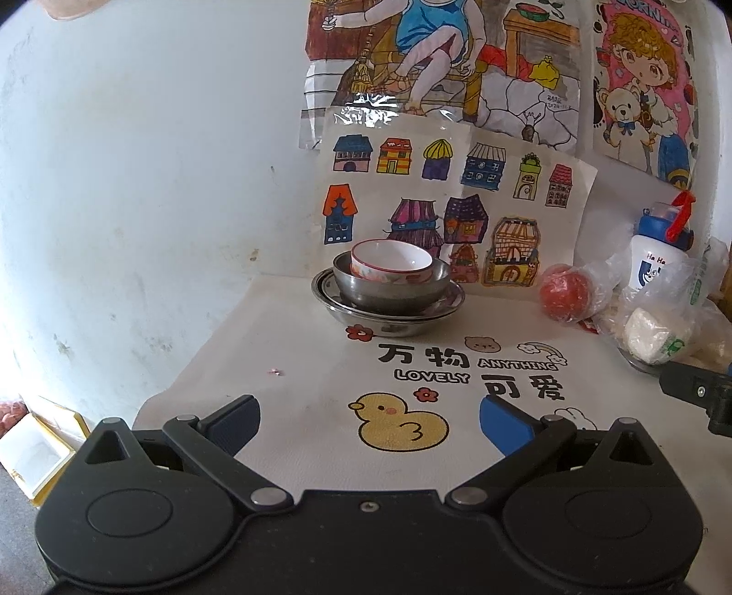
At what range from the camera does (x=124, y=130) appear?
371 millimetres

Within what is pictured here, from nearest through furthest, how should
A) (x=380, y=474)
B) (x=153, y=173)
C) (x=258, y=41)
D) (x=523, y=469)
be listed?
(x=523, y=469), (x=380, y=474), (x=258, y=41), (x=153, y=173)

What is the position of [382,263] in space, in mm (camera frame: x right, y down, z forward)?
(13, -55, 366)

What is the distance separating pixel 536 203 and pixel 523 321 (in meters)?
0.165

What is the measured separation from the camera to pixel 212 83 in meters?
0.351

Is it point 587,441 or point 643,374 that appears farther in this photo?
point 643,374

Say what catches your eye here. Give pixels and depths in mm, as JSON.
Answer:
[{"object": "steel bowl", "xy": [391, 289], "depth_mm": 321}, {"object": "printed tablecloth", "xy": [320, 366], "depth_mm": 287}, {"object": "blue cap", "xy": [653, 226], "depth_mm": 350}, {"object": "wall", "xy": [282, 221], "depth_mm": 437}]

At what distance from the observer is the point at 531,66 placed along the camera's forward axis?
0.328 m

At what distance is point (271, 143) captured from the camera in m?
0.392

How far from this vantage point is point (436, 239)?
43.5cm

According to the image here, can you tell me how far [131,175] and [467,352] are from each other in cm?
53.8

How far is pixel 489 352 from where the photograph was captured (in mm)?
330

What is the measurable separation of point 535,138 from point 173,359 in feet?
2.234

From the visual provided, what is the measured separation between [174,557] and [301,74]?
468 mm

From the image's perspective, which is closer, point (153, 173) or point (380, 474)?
point (380, 474)

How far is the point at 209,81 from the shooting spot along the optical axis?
350 millimetres

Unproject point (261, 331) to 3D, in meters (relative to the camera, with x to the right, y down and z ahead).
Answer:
(-0.109, 0.016, 0.332)

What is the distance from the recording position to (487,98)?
0.356 metres
